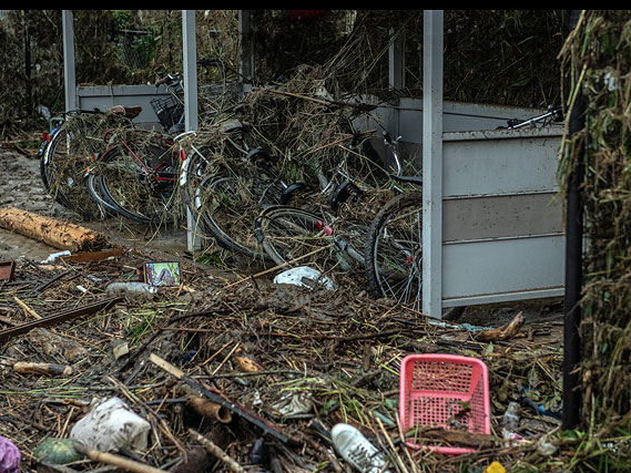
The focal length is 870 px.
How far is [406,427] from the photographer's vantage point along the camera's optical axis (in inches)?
139

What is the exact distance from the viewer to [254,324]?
4419 millimetres

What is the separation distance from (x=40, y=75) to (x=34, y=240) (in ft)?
23.4

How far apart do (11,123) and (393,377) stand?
1140 cm

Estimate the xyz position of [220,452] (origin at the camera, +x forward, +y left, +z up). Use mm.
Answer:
(3423, 376, -853)

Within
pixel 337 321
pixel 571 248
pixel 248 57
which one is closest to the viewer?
pixel 571 248

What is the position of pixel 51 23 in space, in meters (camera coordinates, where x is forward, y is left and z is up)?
(14.27, 4.30, 3.47)

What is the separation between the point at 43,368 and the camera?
4627mm

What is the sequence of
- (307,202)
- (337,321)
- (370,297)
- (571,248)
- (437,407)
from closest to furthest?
(571,248)
(437,407)
(337,321)
(370,297)
(307,202)

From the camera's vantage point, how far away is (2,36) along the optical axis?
1406 centimetres

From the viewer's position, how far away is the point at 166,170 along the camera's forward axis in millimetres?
8370

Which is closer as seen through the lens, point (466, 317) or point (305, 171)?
point (466, 317)

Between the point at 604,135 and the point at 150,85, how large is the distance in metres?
7.60

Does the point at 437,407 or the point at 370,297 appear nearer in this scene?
the point at 437,407

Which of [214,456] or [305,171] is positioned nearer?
[214,456]

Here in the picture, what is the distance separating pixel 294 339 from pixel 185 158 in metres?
3.25

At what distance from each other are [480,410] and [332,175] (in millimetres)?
3445

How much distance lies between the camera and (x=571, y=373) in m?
3.21

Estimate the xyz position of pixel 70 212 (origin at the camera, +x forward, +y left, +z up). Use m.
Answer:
(9.19, 2.58, 0.26)

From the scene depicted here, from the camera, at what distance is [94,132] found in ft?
29.1

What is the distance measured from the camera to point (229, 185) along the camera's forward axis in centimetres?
698

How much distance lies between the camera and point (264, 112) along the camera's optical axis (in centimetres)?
749

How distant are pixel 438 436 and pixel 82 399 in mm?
1744
